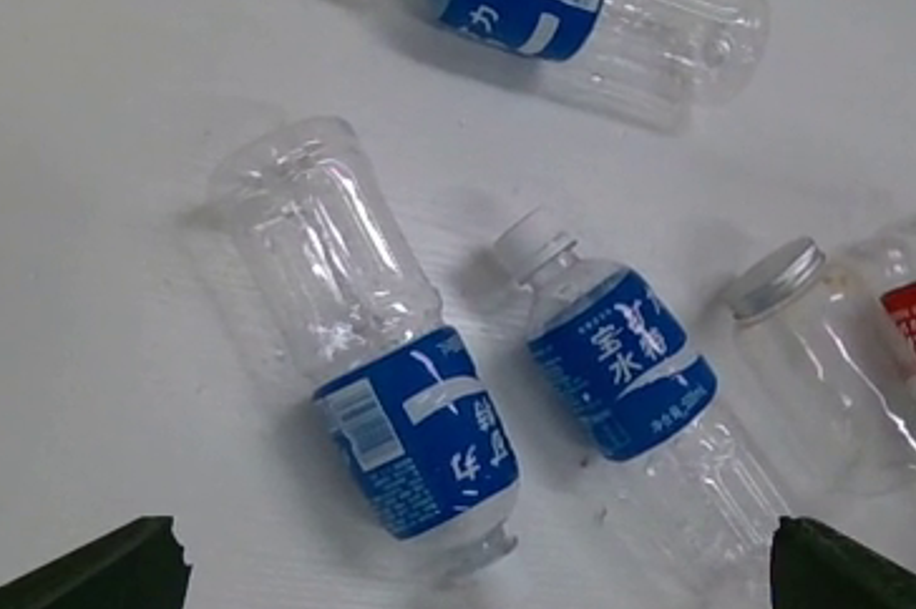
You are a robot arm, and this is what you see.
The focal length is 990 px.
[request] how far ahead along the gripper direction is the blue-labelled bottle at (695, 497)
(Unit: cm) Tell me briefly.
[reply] Something like 20.7 cm.
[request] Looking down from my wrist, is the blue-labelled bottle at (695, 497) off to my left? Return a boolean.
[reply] false
